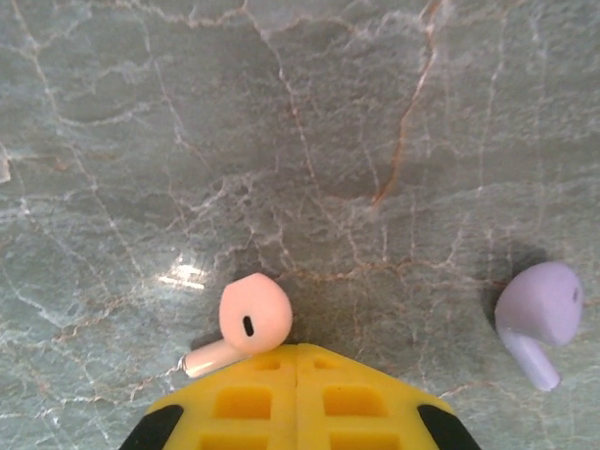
### Find the depth of the surface at (x=97, y=152). I need it in centimetres. Just the number.
7.6

### In the actual world, the surface at (x=433, y=283) is how far from the surface at (x=253, y=415)? I need it in centimetres. Just the number.
4.6

### Of the surface at (x=523, y=398) and the surface at (x=2, y=112), is the latter farther from the camera? (yes/no)
no

### What distance separates the surface at (x=406, y=195) from the camera? I need it in centimetres. Just the number.
7.7

### Say the depth of the surface at (x=253, y=415). I need it in centimetres. Just the number.
7.2

